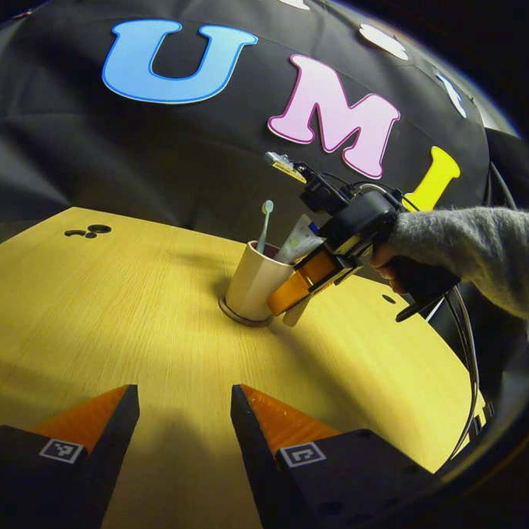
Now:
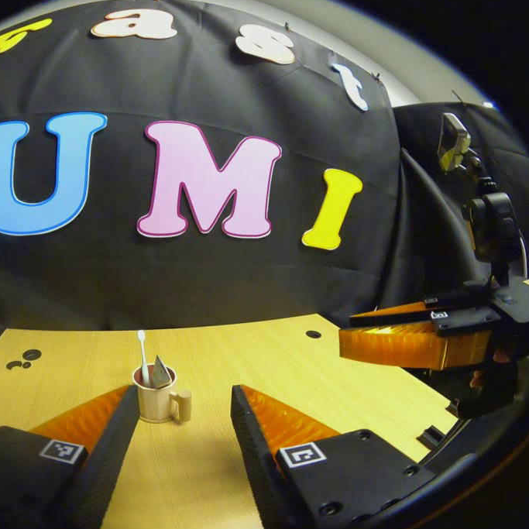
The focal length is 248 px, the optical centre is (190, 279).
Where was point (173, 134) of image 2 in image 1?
[313, 67]
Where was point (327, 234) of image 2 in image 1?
[425, 202]
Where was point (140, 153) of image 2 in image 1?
[282, 71]
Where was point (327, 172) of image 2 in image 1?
[434, 148]
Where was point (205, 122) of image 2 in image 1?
[340, 70]
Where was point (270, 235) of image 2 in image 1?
[380, 180]
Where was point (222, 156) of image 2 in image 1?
[353, 98]
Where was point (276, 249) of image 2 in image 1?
hidden
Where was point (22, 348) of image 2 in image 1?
[88, 222]
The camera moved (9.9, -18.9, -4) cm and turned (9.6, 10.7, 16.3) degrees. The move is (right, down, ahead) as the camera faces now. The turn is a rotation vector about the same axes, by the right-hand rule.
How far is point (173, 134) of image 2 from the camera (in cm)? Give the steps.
In image 1: (313, 67)
Lens distortion: too large to triangulate
Depth by eye: about 46.6 cm
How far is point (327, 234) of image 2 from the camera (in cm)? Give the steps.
In image 1: (425, 202)
Lens distortion: too large to triangulate
Depth by eye: about 70.1 cm
